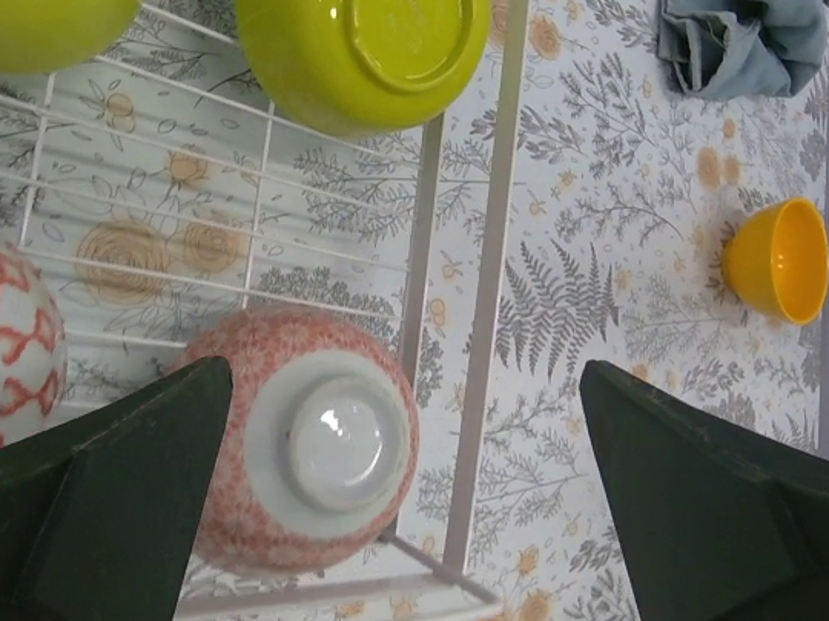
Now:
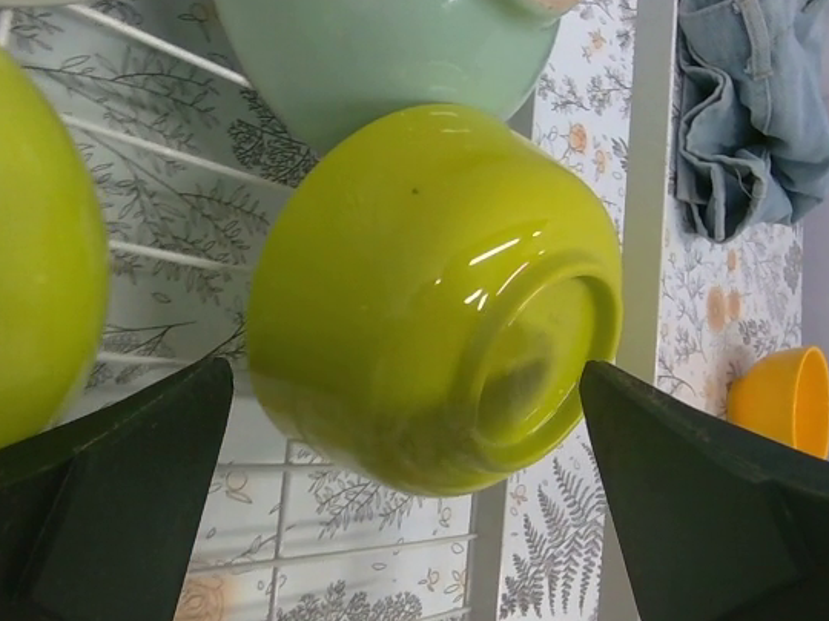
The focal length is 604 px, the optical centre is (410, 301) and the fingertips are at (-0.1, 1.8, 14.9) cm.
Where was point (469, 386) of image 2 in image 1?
[350, 4]
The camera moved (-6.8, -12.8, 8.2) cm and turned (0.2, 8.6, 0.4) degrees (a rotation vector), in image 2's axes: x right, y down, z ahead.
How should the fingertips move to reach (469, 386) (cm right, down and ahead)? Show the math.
Same point in image 1: (350, 4)
Lens distortion: small
Without the rotation = (350, 4) rotated by (-0.2, -8.6, -0.4) degrees = (254, -1)
Shift in y = -1 - 386 = -387 px
Pixels from centre = -1 - 301 = -302 px
Depth = (focal length × move down - pixels from centre × move ahead) / shift = (604 × (-12.8) - (-302) × 8.2) / (-387) = (-7731.2 - (-2476.4)) / (-387) = -5254.8 / (-387) = 13.6 cm
Right of the camera = (x - centre x) × depth / focal length = (469 - 410) × 13.6 / 604 = 1.3 cm
Down from the camera = (y - centre y) × depth / focal length = (386 - 301) × 13.6 / 604 = 1.9 cm
From the fingertips = (right, down, depth) - fingertips = (1.3, 1.9, 13.6) - (-0.1, 1.8, 14.9) = (1.4, 0.1, -1.3) cm
Between the fingers? yes
